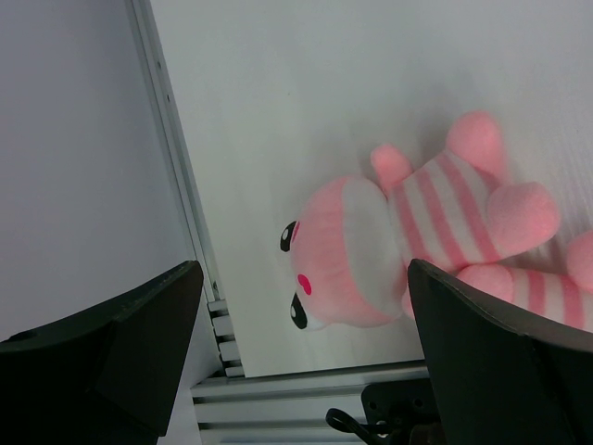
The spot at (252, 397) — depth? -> I'd estimate 38.5 cm.
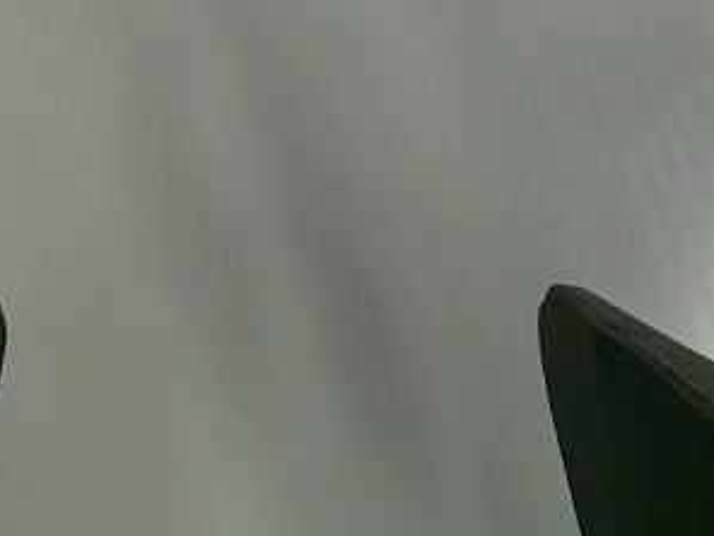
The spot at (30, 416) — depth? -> I'd estimate 31.4 cm.
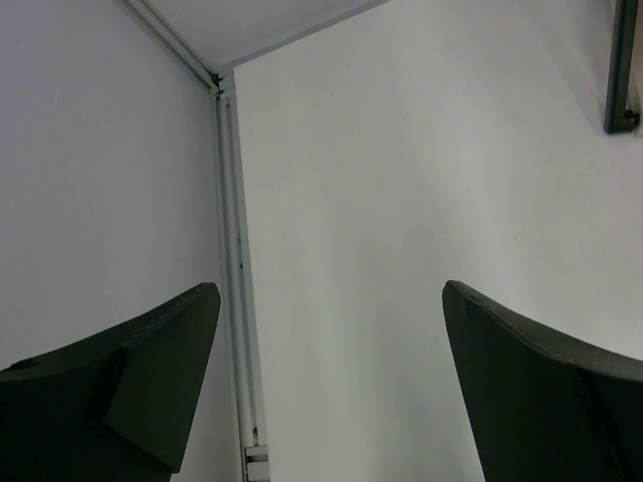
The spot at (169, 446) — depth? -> I'd estimate 10.6 cm.
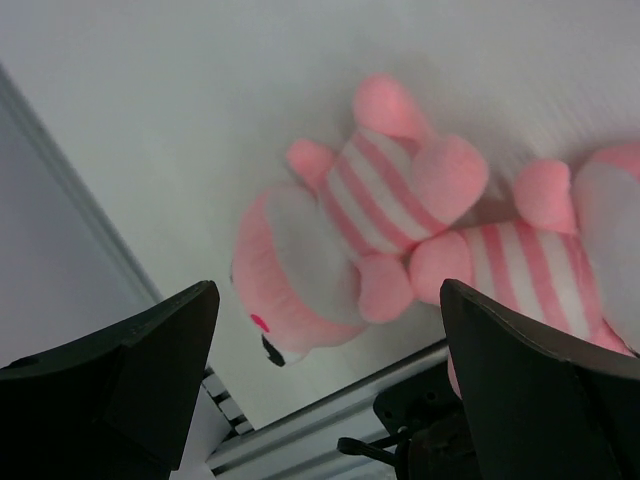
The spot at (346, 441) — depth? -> I'd estimate 25.9 cm.
